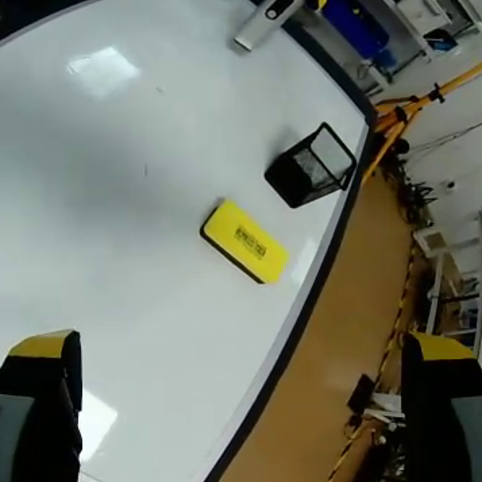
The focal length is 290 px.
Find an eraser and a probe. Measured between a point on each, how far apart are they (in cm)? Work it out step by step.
Eraser: at (246, 241), depth ~ 33.6 cm
Probe: at (269, 3), depth ~ 33.9 cm
Difference across the image ~ 34.8 cm
Depth difference = 33.9 - 33.6 = 0.3 cm
Total distance = sqrt(difference across the image**2 + depth difference**2) = sqrt(34.8**2 + 0.3**2) = 34.8 cm
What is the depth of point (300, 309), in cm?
37.7
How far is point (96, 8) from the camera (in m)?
0.337
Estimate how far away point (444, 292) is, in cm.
242.1
